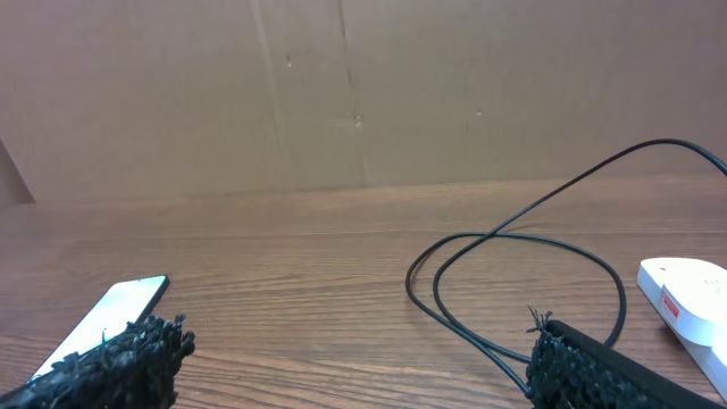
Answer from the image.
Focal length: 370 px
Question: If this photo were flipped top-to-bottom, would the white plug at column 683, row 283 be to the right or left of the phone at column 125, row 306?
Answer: right

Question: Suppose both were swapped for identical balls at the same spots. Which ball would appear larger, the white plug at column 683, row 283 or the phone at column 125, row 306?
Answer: the white plug

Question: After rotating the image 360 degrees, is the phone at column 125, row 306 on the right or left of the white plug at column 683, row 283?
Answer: left

